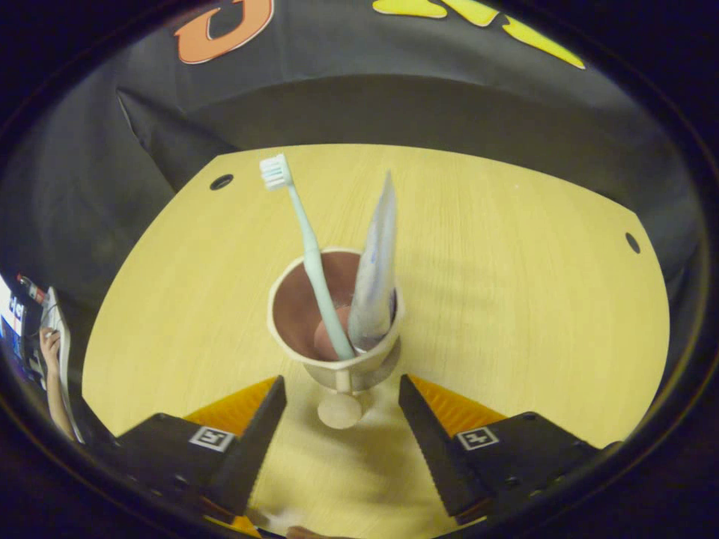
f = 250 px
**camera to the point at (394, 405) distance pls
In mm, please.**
about 170 mm

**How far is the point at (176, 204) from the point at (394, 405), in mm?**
about 535 mm

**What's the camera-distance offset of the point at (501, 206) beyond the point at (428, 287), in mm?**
about 59 mm

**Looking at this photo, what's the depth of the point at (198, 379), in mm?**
about 184 mm

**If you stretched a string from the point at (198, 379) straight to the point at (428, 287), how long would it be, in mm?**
about 266 mm

